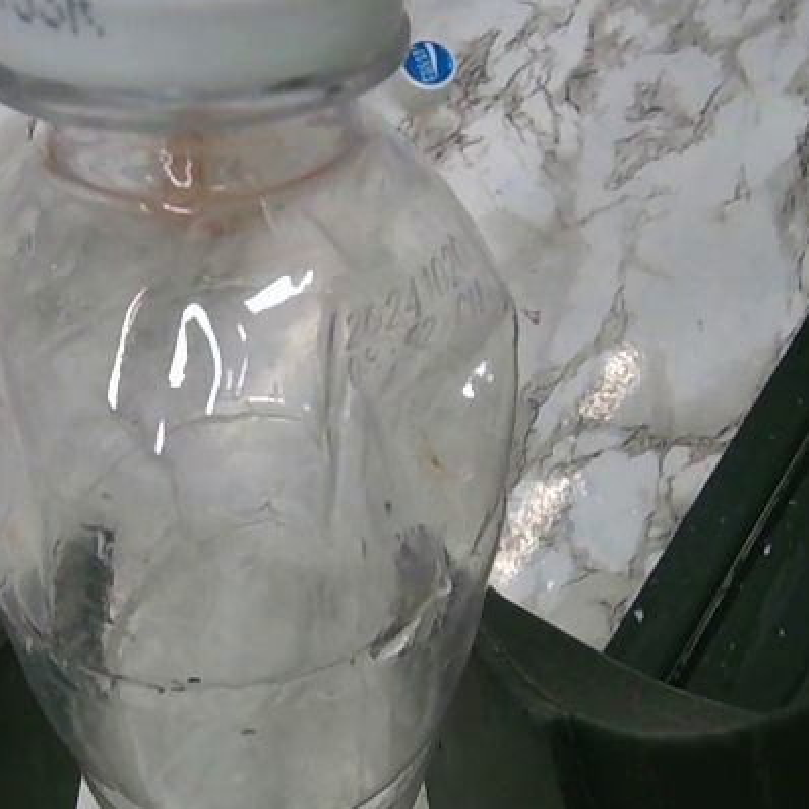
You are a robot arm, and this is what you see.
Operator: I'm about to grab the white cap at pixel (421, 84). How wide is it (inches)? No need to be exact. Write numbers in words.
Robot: One inch.
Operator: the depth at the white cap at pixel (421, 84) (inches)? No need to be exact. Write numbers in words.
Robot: Fifteen inches.
